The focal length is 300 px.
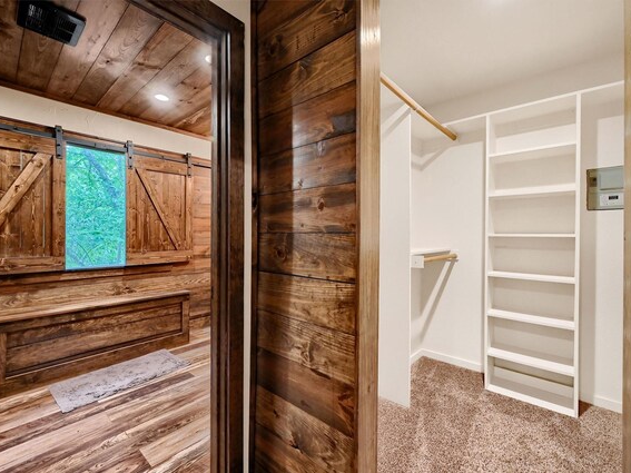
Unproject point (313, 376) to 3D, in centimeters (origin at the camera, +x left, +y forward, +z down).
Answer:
(1, 112, 53)

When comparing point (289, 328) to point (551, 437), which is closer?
point (289, 328)

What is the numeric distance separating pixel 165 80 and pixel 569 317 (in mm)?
3825

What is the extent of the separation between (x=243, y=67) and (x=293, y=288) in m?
0.99

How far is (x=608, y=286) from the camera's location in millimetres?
2066

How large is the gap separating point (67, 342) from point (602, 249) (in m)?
4.46

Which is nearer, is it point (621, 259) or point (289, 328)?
point (289, 328)

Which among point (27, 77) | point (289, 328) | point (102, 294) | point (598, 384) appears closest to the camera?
point (289, 328)

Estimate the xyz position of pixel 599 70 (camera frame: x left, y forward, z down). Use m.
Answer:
(-2.10, 2.11, -1.23)

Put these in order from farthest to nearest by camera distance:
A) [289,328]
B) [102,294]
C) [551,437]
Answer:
[102,294] → [551,437] → [289,328]

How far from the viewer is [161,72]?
247cm

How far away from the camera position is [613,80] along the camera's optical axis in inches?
81.5

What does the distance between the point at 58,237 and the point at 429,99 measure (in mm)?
3811

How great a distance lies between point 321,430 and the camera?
42.6 inches

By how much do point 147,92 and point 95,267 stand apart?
1831 millimetres

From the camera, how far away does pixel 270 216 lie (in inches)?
51.7

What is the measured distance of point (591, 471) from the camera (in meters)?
1.54

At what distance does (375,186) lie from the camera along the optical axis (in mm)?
1051

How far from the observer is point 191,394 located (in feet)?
8.03

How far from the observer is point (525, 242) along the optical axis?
243cm

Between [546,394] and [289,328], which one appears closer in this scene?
[289,328]

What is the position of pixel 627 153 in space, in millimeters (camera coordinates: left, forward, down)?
(-740, 674, -198)

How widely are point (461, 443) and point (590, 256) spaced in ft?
5.46
